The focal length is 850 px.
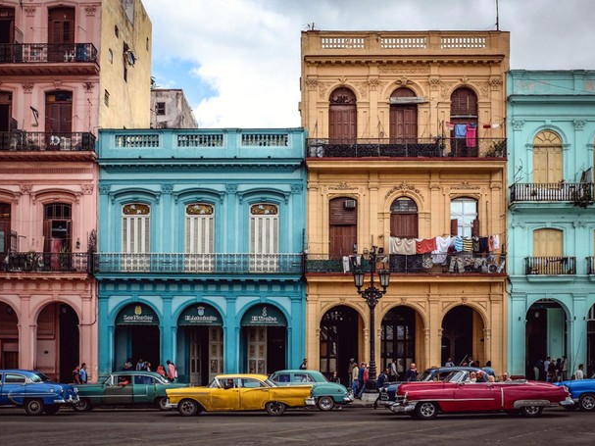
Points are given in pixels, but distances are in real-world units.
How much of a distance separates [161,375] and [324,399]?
5.33 meters

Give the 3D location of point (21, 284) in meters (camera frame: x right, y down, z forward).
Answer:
(-10.55, 2.36, 32.40)

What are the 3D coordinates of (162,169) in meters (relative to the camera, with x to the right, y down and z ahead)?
(-5.28, -2.11, 33.15)

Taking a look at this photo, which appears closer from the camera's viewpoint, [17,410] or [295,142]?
[17,410]

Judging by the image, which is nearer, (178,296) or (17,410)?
(17,410)

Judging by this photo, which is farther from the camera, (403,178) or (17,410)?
(403,178)

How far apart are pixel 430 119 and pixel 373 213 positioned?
14.3 ft

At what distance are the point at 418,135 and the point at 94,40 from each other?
43.4 ft

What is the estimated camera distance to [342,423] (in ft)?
70.6

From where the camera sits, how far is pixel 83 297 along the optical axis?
32402mm

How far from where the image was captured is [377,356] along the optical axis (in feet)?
107

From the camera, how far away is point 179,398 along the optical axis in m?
24.1

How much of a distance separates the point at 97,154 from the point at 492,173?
15346 mm

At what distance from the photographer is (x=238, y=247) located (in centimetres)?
3297

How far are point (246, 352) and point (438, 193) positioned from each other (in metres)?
9.80

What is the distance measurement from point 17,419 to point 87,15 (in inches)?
662

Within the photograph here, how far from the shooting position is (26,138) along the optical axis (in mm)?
32838

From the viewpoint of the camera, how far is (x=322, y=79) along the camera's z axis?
110 ft

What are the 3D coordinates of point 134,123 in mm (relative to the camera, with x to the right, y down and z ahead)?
(-7434, -4568, 38777)

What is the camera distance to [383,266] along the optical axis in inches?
1271

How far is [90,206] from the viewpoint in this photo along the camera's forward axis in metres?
32.9
